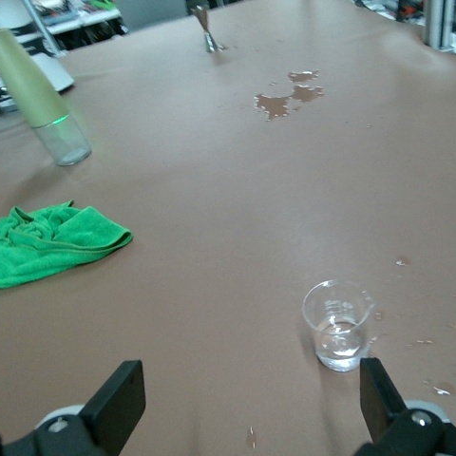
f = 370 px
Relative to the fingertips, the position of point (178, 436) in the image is lower.
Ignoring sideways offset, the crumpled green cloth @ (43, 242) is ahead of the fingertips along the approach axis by 11.9 in.
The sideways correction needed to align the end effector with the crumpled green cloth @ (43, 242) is 11.1 in to the left.
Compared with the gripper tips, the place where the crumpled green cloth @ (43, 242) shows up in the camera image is higher.
